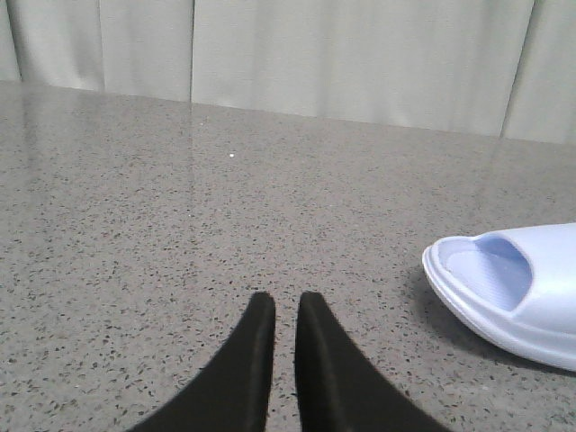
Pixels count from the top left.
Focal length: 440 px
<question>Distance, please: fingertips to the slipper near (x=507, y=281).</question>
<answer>17.6cm</answer>
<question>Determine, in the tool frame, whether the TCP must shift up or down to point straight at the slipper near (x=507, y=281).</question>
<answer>down</answer>
